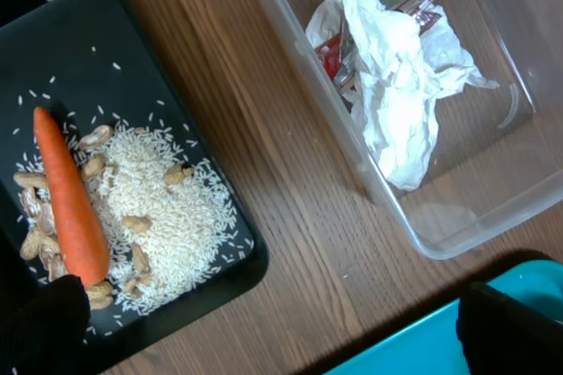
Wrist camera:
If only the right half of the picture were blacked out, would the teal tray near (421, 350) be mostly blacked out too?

yes

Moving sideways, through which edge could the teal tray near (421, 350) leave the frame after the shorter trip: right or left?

right

